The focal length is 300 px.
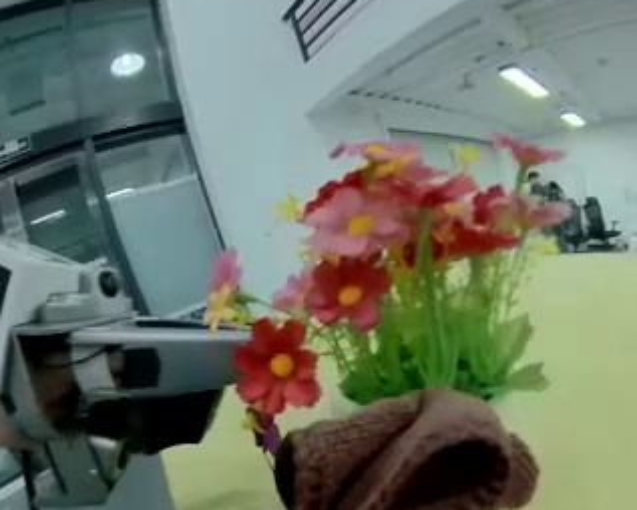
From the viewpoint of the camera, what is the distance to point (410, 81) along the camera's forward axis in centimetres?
359.0

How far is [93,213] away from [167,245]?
2.400 feet

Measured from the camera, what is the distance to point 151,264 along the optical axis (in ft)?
9.094

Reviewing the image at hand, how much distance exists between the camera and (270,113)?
10.666ft

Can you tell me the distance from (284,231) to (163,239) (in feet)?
3.832

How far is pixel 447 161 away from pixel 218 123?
3633 mm

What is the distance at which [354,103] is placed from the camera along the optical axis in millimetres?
3858

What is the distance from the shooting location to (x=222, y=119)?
2.984 metres

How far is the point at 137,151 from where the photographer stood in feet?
9.385

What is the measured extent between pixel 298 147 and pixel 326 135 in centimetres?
42.2

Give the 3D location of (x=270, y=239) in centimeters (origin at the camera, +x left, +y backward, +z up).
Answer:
(47.7, -311.8, 15.6)

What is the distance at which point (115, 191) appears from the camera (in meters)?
2.695

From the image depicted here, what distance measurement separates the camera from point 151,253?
278.8 centimetres

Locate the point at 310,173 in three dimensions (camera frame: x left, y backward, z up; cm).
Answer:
(9.2, -344.3, 88.6)

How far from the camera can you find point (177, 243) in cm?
293.2

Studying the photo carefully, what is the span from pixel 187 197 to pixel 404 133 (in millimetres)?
3086

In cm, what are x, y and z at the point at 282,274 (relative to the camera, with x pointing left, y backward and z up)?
(36.8, -314.0, -18.6)
